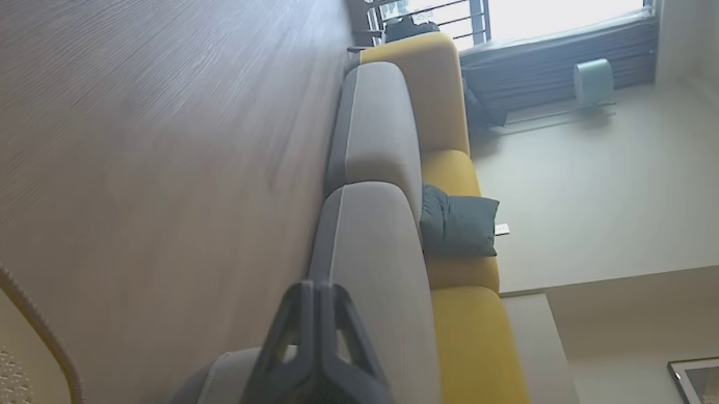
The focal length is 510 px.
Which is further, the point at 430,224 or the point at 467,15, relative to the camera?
the point at 467,15

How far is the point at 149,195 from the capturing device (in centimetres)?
88.4

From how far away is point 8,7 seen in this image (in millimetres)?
647

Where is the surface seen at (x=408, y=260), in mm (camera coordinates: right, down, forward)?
(153, 187, 1632)

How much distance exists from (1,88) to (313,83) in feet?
5.419

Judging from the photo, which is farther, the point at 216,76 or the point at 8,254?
the point at 216,76

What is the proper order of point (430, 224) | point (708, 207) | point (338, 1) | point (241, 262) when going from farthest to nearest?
point (338, 1), point (708, 207), point (430, 224), point (241, 262)

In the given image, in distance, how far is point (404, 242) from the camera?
5.406 feet

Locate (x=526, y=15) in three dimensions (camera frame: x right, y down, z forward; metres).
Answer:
(1.145, -1.291, 3.681)

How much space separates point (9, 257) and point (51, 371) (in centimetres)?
21.2

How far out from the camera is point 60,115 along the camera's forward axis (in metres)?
0.702

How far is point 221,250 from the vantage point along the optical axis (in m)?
1.119

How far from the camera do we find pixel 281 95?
5.687ft

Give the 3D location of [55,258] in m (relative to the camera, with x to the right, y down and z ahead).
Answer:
(-0.398, 0.073, 0.640)

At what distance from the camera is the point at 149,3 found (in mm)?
1002

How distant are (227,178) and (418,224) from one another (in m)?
1.074

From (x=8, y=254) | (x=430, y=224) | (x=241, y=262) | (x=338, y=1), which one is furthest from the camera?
(x=338, y=1)

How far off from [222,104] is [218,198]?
0.253 metres

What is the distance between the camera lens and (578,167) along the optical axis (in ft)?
10.214

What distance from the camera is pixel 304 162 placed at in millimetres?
1872

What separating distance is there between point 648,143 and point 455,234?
5.599 feet

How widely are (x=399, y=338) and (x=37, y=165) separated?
0.923 m
